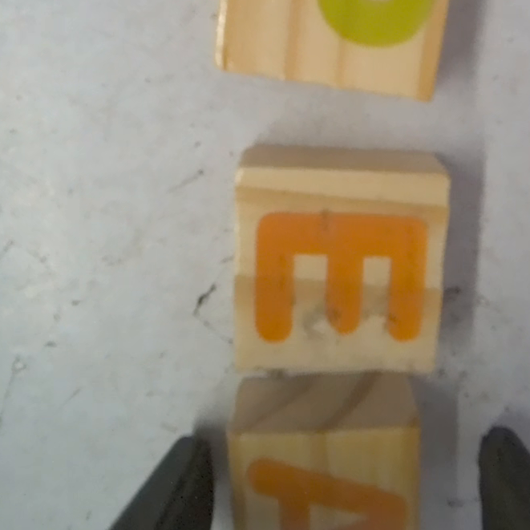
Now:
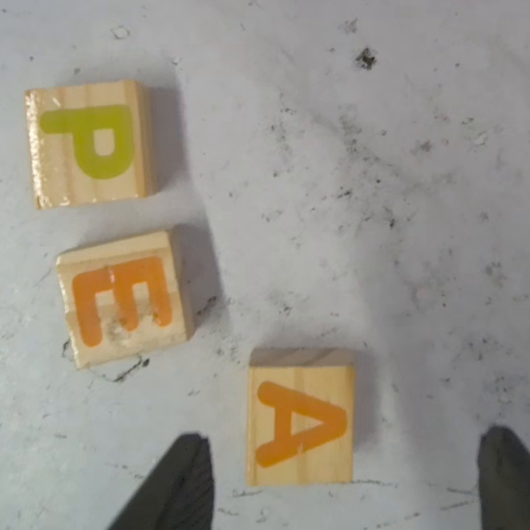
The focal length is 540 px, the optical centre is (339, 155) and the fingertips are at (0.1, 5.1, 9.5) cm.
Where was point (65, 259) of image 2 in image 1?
[253, 177]
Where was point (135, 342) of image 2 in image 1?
[345, 354]
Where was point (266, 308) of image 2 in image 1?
out of view
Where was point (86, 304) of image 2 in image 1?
[275, 268]
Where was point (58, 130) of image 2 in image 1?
out of view
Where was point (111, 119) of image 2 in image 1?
out of view
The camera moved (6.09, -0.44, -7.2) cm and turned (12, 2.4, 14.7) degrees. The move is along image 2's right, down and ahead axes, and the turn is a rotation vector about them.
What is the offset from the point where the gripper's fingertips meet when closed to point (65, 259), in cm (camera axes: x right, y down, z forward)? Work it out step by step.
Match in image 1: (253, 177)
Lens distortion: small
Without the rotation = (253, 177) rotated by (-12, -2.4, -14.7) degrees = (250, 318)
Disparity in x = 250 - 65 = 185 px
Pixels from centre = 250 - 339 = -89 px
Depth = (focal length × move right - pixels from centre × move ahead) / disparity = (540 × 6.09 - (-89) × (-7.2)) / 185 = (3288.6 - 640.8) / 185 = 2647.8 / 185 = 14.3 cm
Right of the camera ≈ -7.3 cm
Down from the camera ≈ 2.6 cm
From the fingertips = (right, down, depth) - fingertips = (-7.3, 2.6, 14.3) - (0.1, 5.1, 9.5) = (-7.4, -2.5, 4.8) cm
Would the fingertips close on that exact spot? no
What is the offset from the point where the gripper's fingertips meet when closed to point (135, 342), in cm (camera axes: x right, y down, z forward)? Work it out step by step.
Match in image 1: (345, 354)
Lens distortion: small
Without the rotation = (345, 354) rotated by (-12, -2.4, -14.7) degrees = (393, 487)
Disparity in x = 393 - 135 = 258 px
Pixels from centre = 393 - 339 = 54 px
Depth = (focal length × move right - pixels from centre × move ahead) / disparity = (540 × 6.09 - 54 × (-7.2)) / 258 = (3288.6 - (-388.8)) / 258 = 3677.4 / 258 = 14.3 cm
Right of the camera ≈ -5.4 cm
Down from the camera ≈ 4.6 cm
From the fingertips = (right, down, depth) - fingertips = (-5.4, 4.6, 14.3) - (0.1, 5.1, 9.5) = (-5.5, -0.5, 4.8) cm
Would the fingertips close on that exact spot? no
